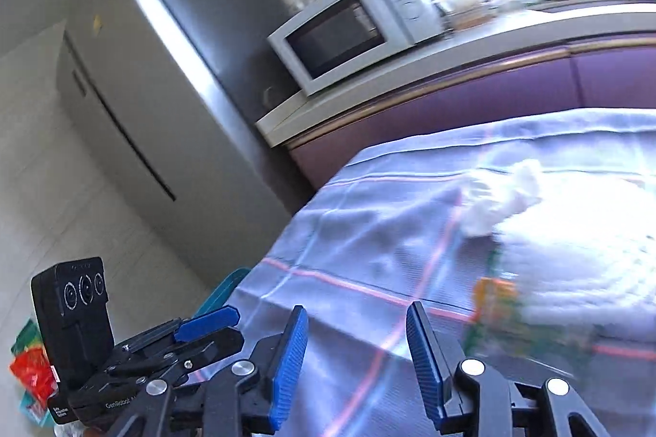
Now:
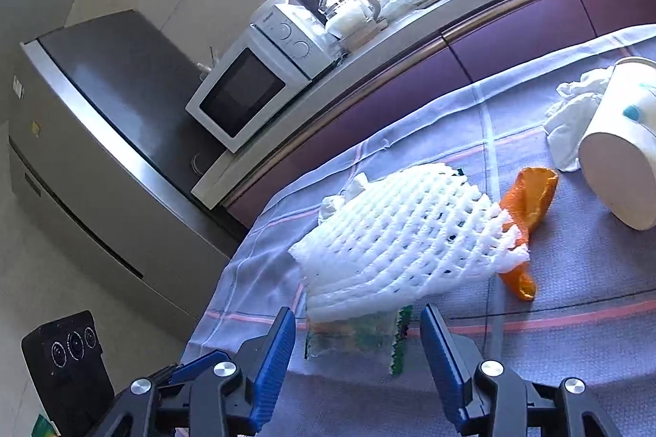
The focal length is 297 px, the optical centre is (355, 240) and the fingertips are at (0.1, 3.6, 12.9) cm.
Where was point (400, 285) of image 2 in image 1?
[639, 302]
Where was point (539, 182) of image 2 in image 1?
out of view
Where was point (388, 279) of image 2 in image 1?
[625, 292]
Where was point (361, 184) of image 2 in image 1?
[531, 171]
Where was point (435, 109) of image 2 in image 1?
[583, 120]
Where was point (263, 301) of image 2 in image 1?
[363, 266]
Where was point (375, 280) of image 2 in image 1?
[612, 289]
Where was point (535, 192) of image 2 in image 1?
out of view
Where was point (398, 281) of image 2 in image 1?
[637, 297]
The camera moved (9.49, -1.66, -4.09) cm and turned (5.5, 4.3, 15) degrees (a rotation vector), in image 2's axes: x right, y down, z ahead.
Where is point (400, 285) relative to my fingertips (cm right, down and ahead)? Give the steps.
In image 1: (639, 302)
Lens distortion: too large to triangulate
Depth by eye: about 12.9 cm
Right of the camera = (x - centre x) * depth / focal length = (400 - 355) * 12.9 / 297 = 2.0 cm
Down from the camera = (y - centre y) * depth / focal length = (285 - 240) * 12.9 / 297 = 2.0 cm
From the fingertips = (right, down, depth) - fingertips = (2.0, 2.0, 12.9) - (0.1, 3.6, 12.9) = (1.9, -1.6, 0.0) cm
Between the fingers? maybe
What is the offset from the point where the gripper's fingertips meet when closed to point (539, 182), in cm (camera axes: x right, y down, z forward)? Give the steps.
In image 1: out of view, so can't triangulate
Depth by eye: about 13.3 cm
Right of the camera: about 9.8 cm
Down from the camera: about -3.1 cm
From the fingertips = (right, down, depth) - fingertips = (9.8, -3.1, 13.3) - (0.1, 3.6, 12.9) = (9.7, -6.7, 0.4) cm
Between the fingers? no
